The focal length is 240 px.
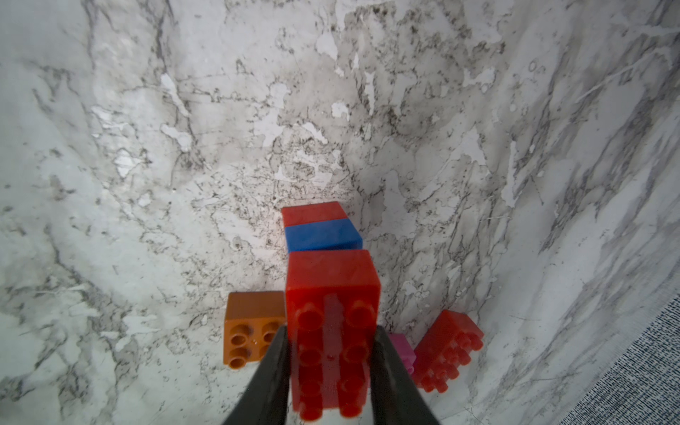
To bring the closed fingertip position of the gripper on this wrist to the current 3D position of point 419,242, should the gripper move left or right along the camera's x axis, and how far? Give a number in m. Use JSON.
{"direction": "right", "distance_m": 0.059}

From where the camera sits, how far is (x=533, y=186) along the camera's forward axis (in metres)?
0.173

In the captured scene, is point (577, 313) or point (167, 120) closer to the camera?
point (167, 120)

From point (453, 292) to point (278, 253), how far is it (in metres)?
0.149

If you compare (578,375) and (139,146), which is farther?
(578,375)

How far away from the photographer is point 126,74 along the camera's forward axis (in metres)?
0.089

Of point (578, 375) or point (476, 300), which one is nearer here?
point (476, 300)

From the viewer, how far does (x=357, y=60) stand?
0.359 ft

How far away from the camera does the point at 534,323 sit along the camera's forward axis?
25.3 cm

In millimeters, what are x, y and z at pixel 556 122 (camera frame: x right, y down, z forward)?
(149, -51, 156)

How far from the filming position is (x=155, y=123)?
98 millimetres

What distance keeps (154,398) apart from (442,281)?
0.212m

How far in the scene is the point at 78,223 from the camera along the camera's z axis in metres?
0.104

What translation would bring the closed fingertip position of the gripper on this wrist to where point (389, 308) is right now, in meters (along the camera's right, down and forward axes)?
(0.044, 0.022, 0.086)

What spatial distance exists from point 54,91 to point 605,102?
0.298 metres

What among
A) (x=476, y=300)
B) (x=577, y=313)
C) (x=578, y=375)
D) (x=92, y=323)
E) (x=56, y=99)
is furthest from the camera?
(x=578, y=375)

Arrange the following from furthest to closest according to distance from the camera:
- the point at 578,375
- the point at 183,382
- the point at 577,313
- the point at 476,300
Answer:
the point at 578,375 → the point at 577,313 → the point at 476,300 → the point at 183,382

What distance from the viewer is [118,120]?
94mm

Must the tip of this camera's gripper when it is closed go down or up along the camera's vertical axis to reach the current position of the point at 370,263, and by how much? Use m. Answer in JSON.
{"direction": "up", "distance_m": 0.032}

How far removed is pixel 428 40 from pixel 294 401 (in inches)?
6.22

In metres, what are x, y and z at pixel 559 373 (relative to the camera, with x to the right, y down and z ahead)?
(0.311, 0.213, 0.325)

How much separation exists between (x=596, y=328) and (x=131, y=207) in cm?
49.1

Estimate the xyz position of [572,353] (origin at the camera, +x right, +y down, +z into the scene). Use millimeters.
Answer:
(317, 181, 312)

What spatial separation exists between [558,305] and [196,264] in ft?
1.129

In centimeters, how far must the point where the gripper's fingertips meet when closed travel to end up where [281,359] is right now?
2.6

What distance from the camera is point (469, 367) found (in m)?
0.251

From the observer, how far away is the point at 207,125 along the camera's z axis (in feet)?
0.337
